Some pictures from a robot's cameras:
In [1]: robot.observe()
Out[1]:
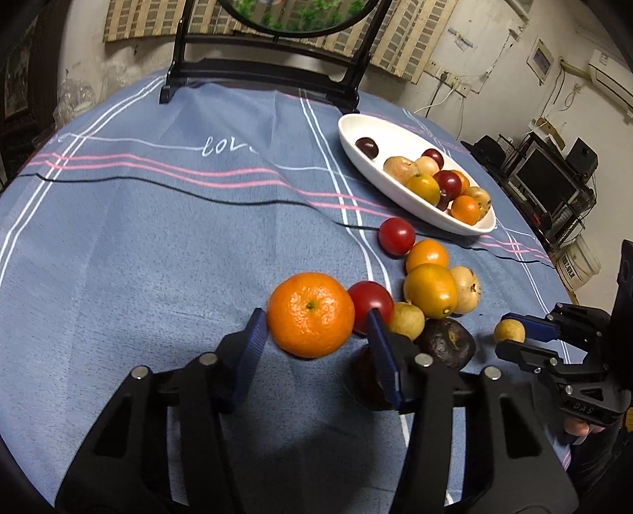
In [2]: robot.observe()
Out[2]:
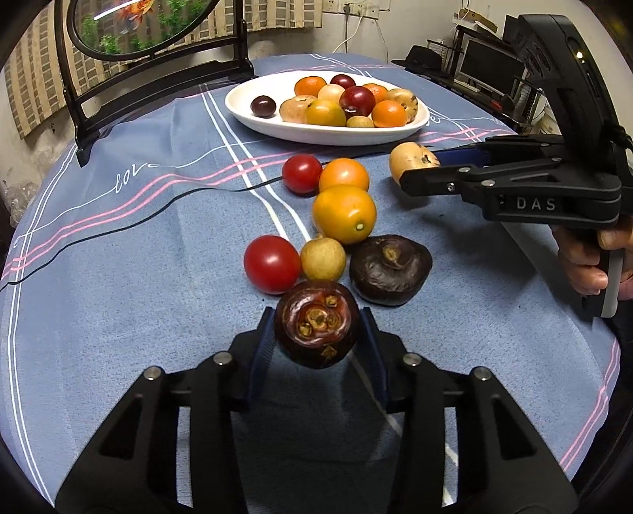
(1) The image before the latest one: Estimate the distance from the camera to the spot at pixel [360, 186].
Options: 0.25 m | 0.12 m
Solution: 0.25 m
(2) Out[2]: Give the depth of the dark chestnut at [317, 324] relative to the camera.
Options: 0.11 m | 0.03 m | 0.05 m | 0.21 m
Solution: 0.11 m
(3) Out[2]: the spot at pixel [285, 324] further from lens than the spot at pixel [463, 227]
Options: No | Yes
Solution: No
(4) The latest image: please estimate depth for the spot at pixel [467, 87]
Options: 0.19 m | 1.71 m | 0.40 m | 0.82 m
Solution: 0.82 m
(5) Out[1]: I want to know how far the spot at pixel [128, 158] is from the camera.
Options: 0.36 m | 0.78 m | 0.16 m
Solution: 0.16 m
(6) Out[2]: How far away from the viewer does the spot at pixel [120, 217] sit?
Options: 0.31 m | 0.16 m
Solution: 0.16 m
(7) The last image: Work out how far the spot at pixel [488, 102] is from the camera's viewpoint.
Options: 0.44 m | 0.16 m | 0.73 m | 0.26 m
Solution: 0.73 m
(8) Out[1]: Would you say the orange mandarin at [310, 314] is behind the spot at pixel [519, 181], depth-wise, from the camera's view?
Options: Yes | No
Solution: No
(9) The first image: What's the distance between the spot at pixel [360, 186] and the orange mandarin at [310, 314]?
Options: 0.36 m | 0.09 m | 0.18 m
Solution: 0.18 m
